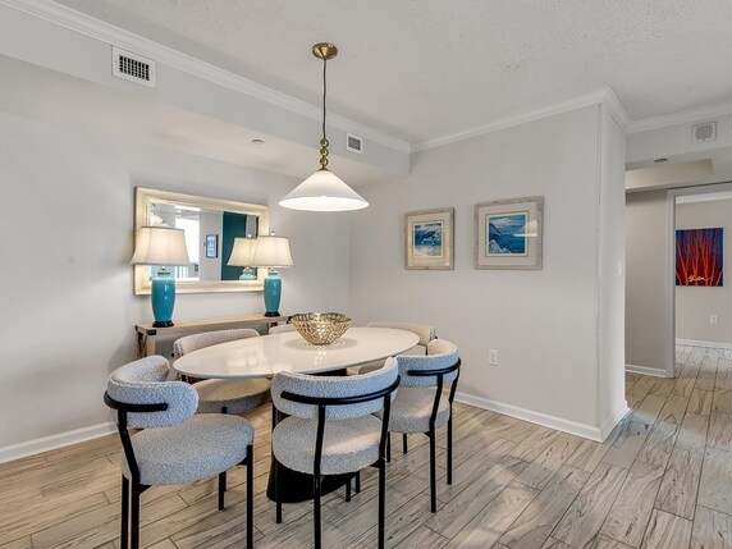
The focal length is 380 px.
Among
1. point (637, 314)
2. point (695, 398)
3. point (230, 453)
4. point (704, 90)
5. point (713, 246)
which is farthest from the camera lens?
point (713, 246)

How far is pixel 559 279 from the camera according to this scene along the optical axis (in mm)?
2886

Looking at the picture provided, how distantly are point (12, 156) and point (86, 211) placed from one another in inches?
19.0

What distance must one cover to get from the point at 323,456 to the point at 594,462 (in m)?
1.88

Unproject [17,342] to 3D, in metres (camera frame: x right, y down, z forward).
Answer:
(-2.20, 0.43, 2.42)

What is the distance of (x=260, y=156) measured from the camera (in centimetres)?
319

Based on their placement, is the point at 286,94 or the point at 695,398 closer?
the point at 286,94

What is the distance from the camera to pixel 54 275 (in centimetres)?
255

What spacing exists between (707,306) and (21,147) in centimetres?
818

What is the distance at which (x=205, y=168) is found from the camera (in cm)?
328

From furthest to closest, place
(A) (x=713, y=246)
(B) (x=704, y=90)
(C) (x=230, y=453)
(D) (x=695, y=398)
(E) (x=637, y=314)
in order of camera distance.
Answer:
(A) (x=713, y=246) → (E) (x=637, y=314) → (D) (x=695, y=398) → (B) (x=704, y=90) → (C) (x=230, y=453)

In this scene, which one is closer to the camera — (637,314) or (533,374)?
(533,374)

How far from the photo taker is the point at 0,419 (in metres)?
2.37

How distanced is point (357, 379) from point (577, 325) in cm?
207

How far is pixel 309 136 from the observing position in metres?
2.90

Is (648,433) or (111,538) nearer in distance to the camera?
(111,538)

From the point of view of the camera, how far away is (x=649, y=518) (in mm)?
1850

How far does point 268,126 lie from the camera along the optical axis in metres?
2.67

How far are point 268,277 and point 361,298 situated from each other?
1240 mm

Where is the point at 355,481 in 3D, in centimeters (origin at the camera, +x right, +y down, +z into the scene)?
(-6, 118, 217)

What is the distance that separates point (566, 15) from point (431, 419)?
2.10 m

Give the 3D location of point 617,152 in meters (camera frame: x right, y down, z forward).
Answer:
(1.97, -0.95, 2.99)

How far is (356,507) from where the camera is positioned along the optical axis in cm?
196
